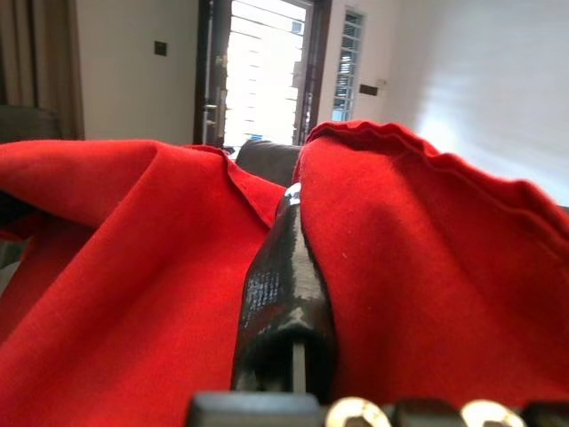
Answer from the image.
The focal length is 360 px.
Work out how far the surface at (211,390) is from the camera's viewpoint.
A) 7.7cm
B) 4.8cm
A

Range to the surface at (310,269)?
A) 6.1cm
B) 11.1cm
A

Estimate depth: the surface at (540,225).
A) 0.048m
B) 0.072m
B

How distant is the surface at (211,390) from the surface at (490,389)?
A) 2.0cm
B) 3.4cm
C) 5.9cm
C

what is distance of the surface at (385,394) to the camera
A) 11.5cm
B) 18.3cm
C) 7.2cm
C

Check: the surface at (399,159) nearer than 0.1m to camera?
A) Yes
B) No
A

